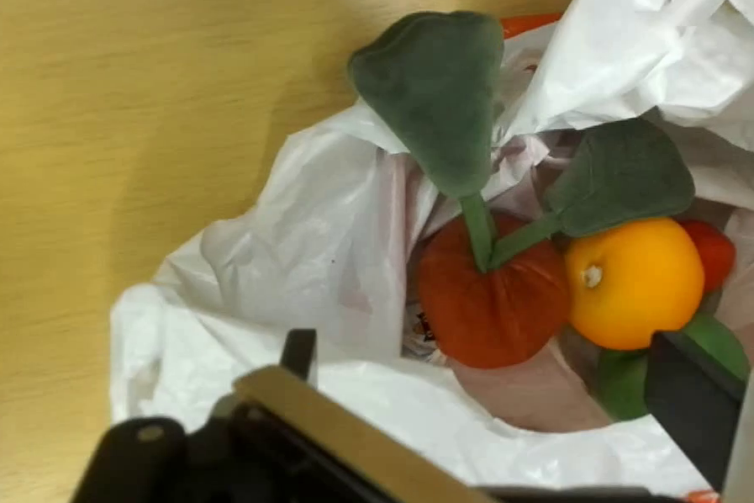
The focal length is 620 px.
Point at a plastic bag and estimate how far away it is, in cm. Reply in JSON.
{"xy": [323, 254], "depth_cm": 35.6}
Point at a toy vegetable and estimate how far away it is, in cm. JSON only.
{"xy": [493, 295], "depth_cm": 31.1}
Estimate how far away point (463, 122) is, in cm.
28.0
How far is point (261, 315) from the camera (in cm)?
36.0
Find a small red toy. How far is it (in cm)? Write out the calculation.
Pixel: (711, 254)
Edge pixels: (701, 221), (724, 281)
Size in pixels = sqrt((724 - 701)**2 + (281 - 221)**2) = 64 px
True size ~ 3.7 cm
Depth = focal length * true size / size in pixels = 620 * 3.7 / 64 = 35.8 cm
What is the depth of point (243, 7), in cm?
31.1
